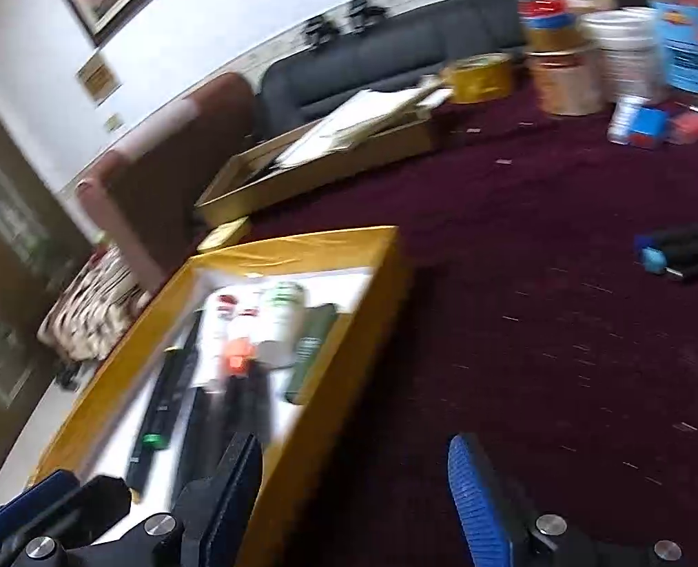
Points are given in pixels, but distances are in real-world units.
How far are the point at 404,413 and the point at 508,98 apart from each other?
47.7cm

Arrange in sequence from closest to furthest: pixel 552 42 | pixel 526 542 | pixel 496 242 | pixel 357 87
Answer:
1. pixel 526 542
2. pixel 496 242
3. pixel 552 42
4. pixel 357 87

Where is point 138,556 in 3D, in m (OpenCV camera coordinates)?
(-0.039, 0.048, 0.058)

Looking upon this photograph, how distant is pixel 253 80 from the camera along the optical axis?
184.9 centimetres

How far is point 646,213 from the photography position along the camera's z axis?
25.1cm

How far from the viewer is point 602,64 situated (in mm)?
357

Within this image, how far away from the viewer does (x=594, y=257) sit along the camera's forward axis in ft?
0.799

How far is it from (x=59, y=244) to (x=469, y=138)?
3258 mm

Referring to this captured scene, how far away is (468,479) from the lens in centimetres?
9.2

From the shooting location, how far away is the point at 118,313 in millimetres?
1620

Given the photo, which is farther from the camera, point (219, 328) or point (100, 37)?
point (100, 37)

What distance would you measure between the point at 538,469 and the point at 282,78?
174.3cm

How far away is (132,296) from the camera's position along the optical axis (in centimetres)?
160.2

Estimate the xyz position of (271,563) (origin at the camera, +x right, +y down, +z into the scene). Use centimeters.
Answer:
(-3.7, 13.0, 16.4)

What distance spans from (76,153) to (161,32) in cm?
125.4

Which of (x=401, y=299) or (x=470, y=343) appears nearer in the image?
(x=470, y=343)

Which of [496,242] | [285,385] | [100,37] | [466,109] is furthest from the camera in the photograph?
[100,37]

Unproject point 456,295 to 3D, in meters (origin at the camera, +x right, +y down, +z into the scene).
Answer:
(0.070, 0.007, 0.271)

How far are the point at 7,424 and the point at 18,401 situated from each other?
7.19 inches

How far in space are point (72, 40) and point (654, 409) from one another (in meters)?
2.914

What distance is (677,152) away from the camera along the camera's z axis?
286mm

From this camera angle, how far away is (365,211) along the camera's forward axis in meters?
0.412
